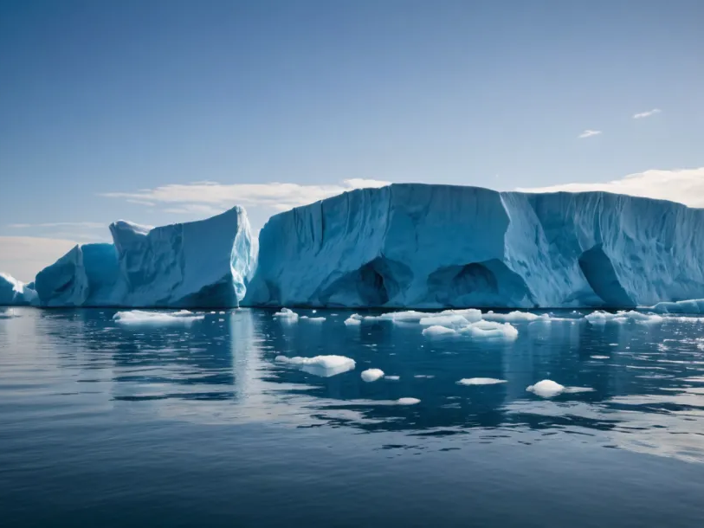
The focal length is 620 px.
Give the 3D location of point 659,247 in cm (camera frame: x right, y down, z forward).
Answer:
(1544, -80, 3043)

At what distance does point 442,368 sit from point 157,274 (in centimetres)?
2682

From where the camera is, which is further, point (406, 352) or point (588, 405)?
point (406, 352)

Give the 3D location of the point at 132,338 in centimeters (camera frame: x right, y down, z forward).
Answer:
(-493, 169, 1440)

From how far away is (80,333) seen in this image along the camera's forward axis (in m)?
15.9

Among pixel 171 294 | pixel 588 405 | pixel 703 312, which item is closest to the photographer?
pixel 588 405

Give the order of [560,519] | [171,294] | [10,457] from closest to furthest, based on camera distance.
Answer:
1. [560,519]
2. [10,457]
3. [171,294]

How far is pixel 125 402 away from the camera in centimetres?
614

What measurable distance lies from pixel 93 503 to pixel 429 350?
27.5 feet

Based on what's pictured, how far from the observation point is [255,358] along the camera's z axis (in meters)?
9.94

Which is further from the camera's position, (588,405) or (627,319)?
(627,319)

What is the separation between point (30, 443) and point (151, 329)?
533 inches

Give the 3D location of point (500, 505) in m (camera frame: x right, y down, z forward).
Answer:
(0.77, 1.26, 3.20)

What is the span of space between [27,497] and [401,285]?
81.1 feet

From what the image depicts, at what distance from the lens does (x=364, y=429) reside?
191 inches

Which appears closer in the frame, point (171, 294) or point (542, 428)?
point (542, 428)

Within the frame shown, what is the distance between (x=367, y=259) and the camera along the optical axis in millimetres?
27069

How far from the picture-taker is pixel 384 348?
11.5 meters

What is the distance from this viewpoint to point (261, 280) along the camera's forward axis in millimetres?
32221

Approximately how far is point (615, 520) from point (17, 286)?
49.3 metres

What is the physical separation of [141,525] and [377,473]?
1364 millimetres

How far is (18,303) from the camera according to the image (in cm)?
4503

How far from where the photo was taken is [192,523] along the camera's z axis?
3.02m
